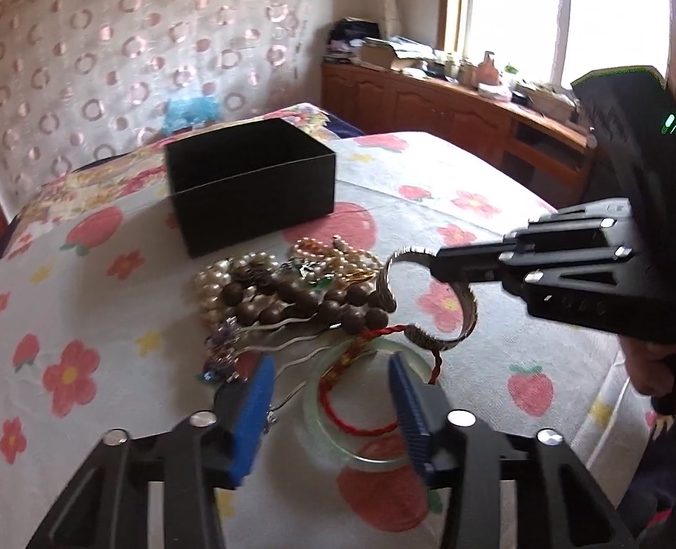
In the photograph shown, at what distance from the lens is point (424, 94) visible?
4.437 ft

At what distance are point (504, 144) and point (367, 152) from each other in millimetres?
1080

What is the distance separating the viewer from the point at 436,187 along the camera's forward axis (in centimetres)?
31.5

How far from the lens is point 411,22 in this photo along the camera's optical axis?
154.2cm

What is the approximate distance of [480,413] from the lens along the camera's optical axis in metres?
0.142

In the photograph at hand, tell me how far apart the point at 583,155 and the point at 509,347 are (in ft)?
4.011

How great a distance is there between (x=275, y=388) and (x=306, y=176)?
0.151 meters

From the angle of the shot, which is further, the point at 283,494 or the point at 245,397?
the point at 283,494

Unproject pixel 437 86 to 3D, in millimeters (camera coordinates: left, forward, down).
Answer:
(-491, 1265, -927)

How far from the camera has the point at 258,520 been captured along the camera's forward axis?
0.330 feet

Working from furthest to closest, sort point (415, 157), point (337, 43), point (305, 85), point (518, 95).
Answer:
point (305, 85) → point (337, 43) → point (518, 95) → point (415, 157)

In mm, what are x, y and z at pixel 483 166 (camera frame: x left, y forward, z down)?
(-204, 379, -152)

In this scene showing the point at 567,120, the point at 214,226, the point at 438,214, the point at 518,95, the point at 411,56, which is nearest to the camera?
the point at 214,226

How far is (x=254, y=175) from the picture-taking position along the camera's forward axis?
7.92 inches

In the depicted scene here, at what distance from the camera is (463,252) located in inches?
6.39

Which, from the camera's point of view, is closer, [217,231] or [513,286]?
[513,286]

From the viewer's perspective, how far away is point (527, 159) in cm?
104.0

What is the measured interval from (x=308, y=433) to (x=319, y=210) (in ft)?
0.575

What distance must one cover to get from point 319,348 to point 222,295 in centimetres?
6.3

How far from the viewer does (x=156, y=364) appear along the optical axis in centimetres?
15.3

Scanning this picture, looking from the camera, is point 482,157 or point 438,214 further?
point 482,157

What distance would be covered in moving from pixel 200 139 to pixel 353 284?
21.8cm

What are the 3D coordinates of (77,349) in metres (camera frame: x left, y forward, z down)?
(0.178, 0.151, 0.050)
